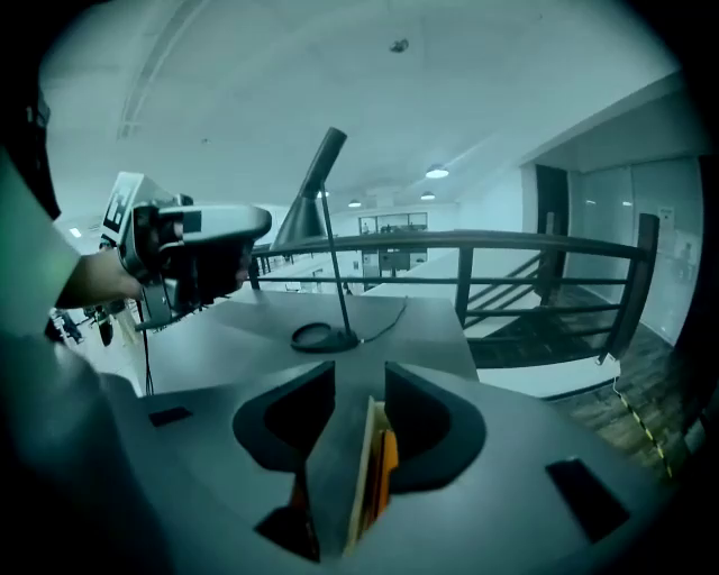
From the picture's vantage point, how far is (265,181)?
11.933 feet

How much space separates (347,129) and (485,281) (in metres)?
3.732

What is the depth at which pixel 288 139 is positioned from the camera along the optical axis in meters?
2.688

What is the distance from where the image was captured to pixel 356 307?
66.7 centimetres

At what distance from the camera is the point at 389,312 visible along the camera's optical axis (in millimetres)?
600

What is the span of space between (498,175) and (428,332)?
405.1 centimetres

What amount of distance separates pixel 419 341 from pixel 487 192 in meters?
4.610

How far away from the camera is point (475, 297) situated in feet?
7.038

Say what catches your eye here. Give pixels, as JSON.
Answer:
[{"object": "container wall", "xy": [362, 482]}, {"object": "thin orange strip", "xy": [384, 471]}]

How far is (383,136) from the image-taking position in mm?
2887

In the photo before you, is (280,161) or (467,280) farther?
(280,161)

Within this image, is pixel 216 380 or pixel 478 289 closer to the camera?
pixel 216 380

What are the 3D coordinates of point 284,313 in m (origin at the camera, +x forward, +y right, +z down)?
(0.653, -0.318, 0.128)

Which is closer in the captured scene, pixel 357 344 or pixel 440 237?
pixel 357 344

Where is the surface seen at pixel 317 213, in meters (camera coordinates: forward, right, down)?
(0.358, -0.101, -0.154)

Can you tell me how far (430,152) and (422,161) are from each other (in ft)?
1.164

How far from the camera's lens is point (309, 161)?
351.8cm

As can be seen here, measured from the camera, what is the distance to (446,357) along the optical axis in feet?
1.178
